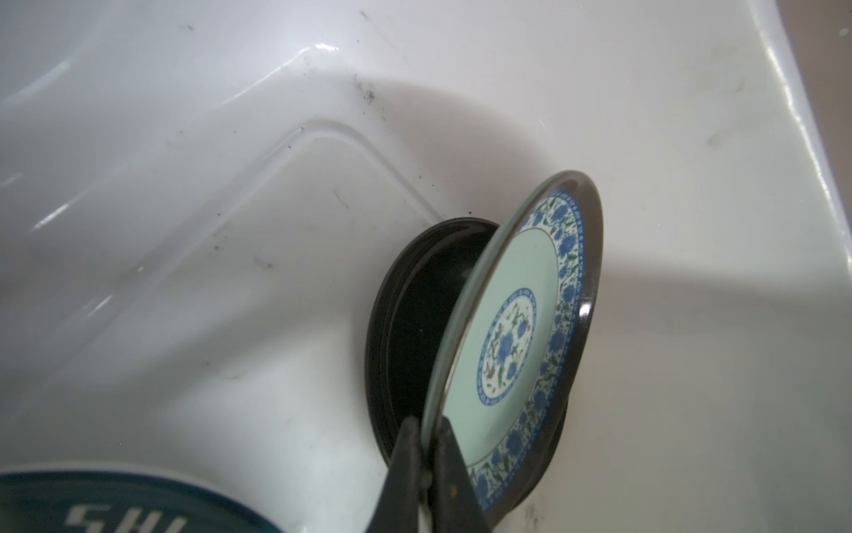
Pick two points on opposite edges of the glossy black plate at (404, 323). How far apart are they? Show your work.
Actual size ≈ 9.9 cm
Edges: (372, 424), (454, 219)
Apparent size = √((454 − 372)² + (424 − 219)²) = 221 px
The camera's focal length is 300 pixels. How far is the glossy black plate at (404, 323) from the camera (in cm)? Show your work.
Depth = focal length × actual size ÷ apparent size = 300 × 9.9 ÷ 221 = 13.4 cm
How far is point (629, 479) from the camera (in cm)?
16.5
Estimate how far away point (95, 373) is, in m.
0.095
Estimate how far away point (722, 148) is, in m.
0.126
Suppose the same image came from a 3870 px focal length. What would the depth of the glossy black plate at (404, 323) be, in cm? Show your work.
Depth = focal length × actual size ÷ apparent size = 3870 × 9.9 ÷ 221 = 173.4 cm
